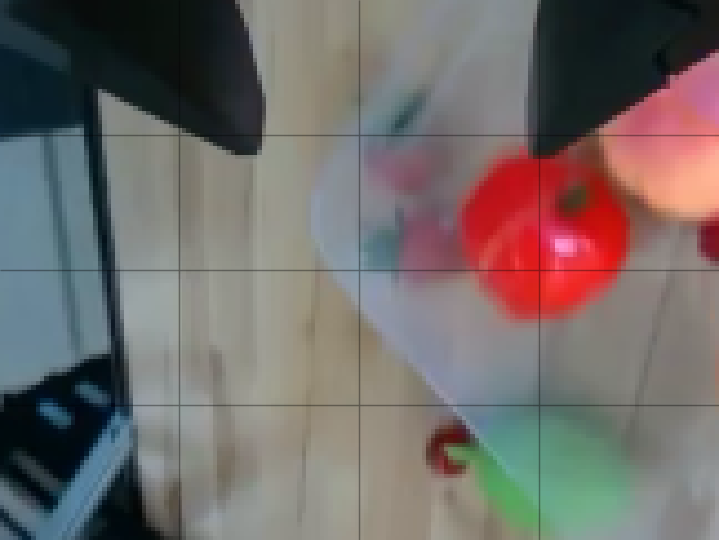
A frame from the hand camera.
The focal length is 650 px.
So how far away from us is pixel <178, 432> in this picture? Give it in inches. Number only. 20.1
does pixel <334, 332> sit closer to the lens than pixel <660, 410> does no
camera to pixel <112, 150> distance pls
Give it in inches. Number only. 17.4
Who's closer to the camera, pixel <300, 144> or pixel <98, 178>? pixel <300, 144>
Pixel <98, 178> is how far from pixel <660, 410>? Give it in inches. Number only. 15.1
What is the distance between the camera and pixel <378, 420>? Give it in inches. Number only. 14.4
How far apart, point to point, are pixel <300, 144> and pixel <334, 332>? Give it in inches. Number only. 4.1
